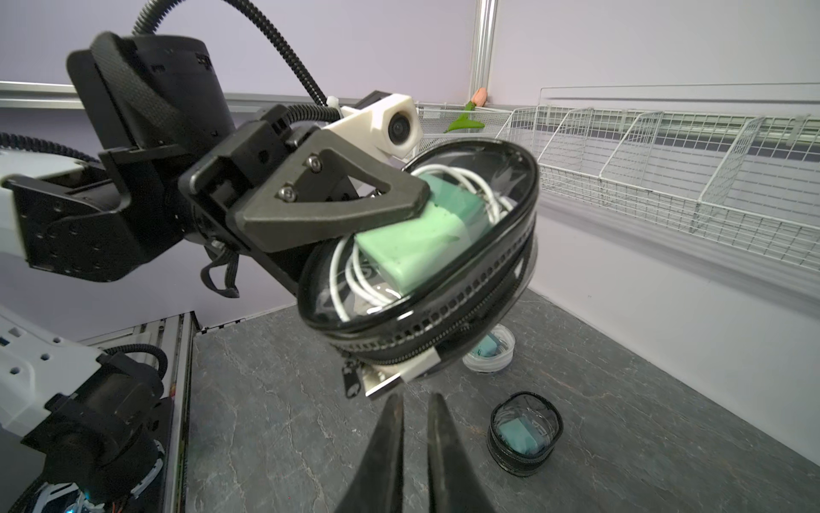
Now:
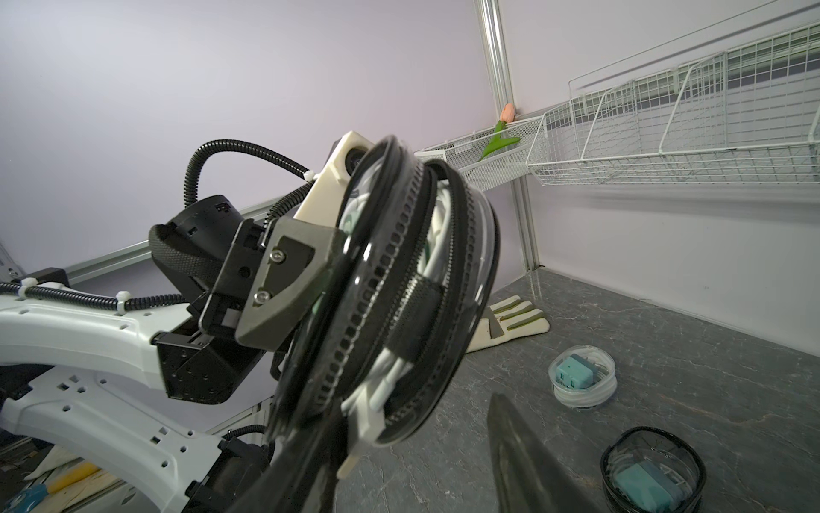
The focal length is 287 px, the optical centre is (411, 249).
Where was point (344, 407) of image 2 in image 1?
moved
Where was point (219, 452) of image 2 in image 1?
[98, 365]
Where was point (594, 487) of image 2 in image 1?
[480, 434]
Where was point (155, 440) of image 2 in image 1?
[3, 342]
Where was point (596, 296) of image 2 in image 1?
hidden
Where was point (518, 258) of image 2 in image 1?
hidden
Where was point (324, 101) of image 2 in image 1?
[298, 0]
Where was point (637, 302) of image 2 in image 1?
[538, 298]
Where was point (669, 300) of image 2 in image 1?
[561, 301]
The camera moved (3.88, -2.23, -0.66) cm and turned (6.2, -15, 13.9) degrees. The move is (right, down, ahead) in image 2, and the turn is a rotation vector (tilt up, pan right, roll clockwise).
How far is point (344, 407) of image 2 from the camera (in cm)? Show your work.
In image 1: it moved, so can't triangulate
Depth by eye ~ 7.7 cm
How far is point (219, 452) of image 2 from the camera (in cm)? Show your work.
In image 1: (98, 365)
Lens distortion: small, but non-square pixels can throw off triangulation
Depth by eye ~ 34.6 cm
